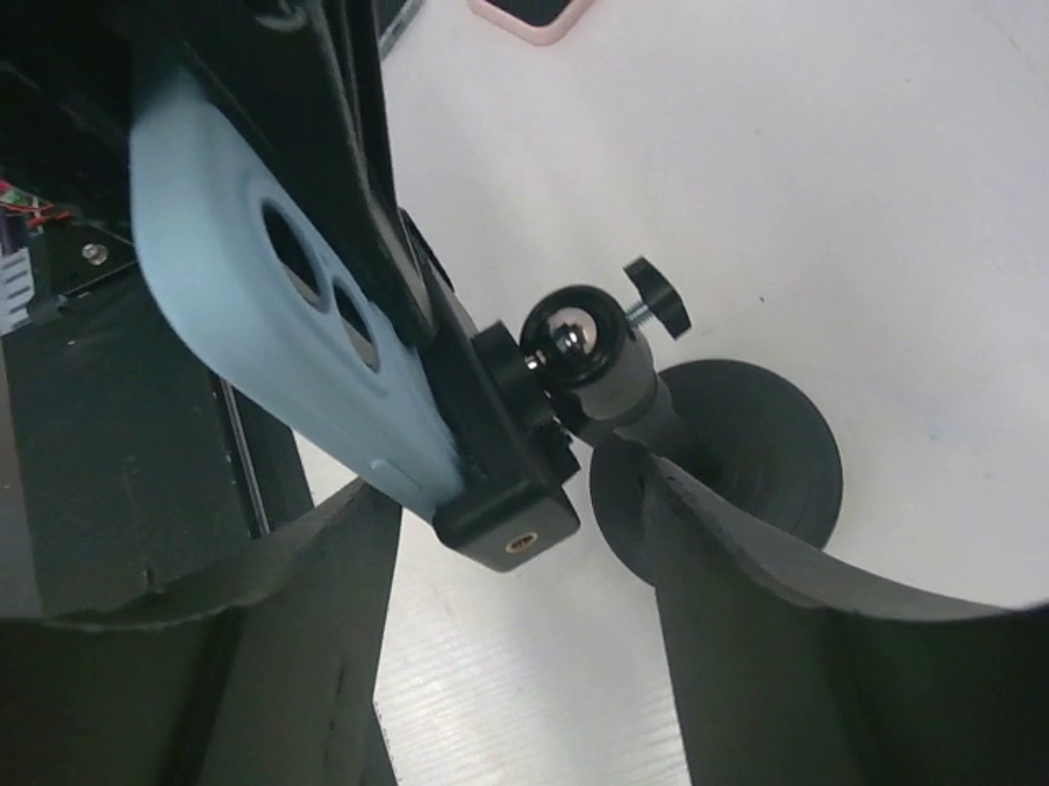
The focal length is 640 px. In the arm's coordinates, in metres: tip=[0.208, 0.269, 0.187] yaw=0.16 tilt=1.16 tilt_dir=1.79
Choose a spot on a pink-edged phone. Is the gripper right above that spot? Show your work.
Pink-edged phone: at (541, 23)
Where the gripper would land: (520, 476)
Gap right in the picture: about -0.013 m (as if seen from straight overhead; perspective puts the point's pixel right of the landing spot)
Gap up in the picture: about 0.301 m
Picture right, in the arm's axes = (cos(yaw), sin(yaw)) = (cos(0.16), sin(0.16)) = (0.987, 0.159)
Picture up, in the arm's axes = (-sin(yaw), cos(yaw)) = (-0.159, 0.987)
Move = gap right * picture right + gap up * picture up = -0.013 * (0.987, 0.159) + 0.301 * (-0.159, 0.987) = (-0.061, 0.295) m
Target = tip + move = (0.208, 0.269) + (-0.061, 0.295) = (0.147, 0.564) m
Length of the move = sqrt((-0.061)^2 + 0.295^2) = 0.301 m
Lined up (within 0.02 m)? 0.301 >= 0.02, so no
